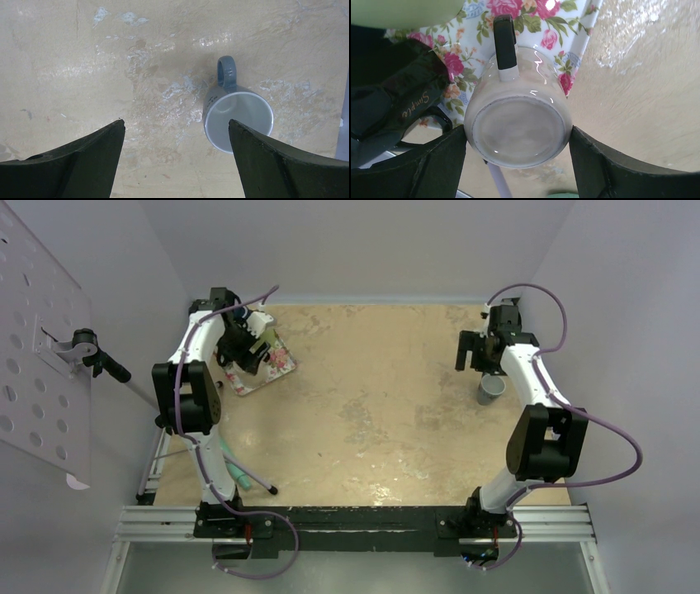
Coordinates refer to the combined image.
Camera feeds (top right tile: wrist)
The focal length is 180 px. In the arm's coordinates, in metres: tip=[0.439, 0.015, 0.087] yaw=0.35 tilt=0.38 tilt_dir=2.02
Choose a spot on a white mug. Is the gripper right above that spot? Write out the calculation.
White mug: at (517, 127)
Where the gripper would land: (518, 129)
Error right in the image: about 0.001 m
Error up in the image: about 0.018 m
Image right, in the arm's axes = (cos(yaw), sin(yaw)) = (cos(0.35), sin(0.35)) = (0.939, 0.343)
Image up, in the arm's axes = (-sin(yaw), cos(yaw)) = (-0.343, 0.939)
Move = error right * image right + error up * image up = 0.001 * (0.939, 0.343) + 0.018 * (-0.343, 0.939) = (-0.005, 0.017) m
Goal = tip + move = (0.439, 0.015) + (-0.005, 0.017) = (0.434, 0.032) m
Length of the move = sqrt((-0.005)^2 + 0.017^2) = 0.018 m
Lined up (within 0.02 m)? 0.018 < 0.02, so yes
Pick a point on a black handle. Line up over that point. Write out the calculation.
Black handle: at (504, 41)
Where the gripper would land: (518, 129)
Error right in the image: about -0.006 m
Error up in the image: about 0.073 m
Image right, in the arm's axes = (cos(yaw), sin(yaw)) = (cos(0.35), sin(0.35)) = (0.939, 0.343)
Image up, in the arm's axes = (-sin(yaw), cos(yaw)) = (-0.343, 0.939)
Move = error right * image right + error up * image up = -0.006 * (0.939, 0.343) + 0.073 * (-0.343, 0.939) = (-0.031, 0.066) m
Goal = tip + move = (0.439, 0.015) + (-0.031, 0.066) = (0.408, 0.081) m
Length of the move = sqrt((-0.031)^2 + 0.066^2) = 0.073 m
Already lined up (within 0.02 m)? 0.073 >= 0.02, so no
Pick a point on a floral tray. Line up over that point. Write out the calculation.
Floral tray: at (544, 16)
Where the gripper would land: (518, 129)
Error right in the image: about 0.021 m
Error up in the image: about 0.084 m
Image right, in the arm's axes = (cos(yaw), sin(yaw)) = (cos(0.35), sin(0.35)) = (0.939, 0.343)
Image up, in the arm's axes = (-sin(yaw), cos(yaw)) = (-0.343, 0.939)
Move = error right * image right + error up * image up = 0.021 * (0.939, 0.343) + 0.084 * (-0.343, 0.939) = (-0.009, 0.086) m
Goal = tip + move = (0.439, 0.015) + (-0.009, 0.086) = (0.430, 0.101) m
Length of the move = sqrt((-0.009)^2 + 0.086^2) = 0.086 m
Already lined up (within 0.02 m)? 0.086 >= 0.02, so no
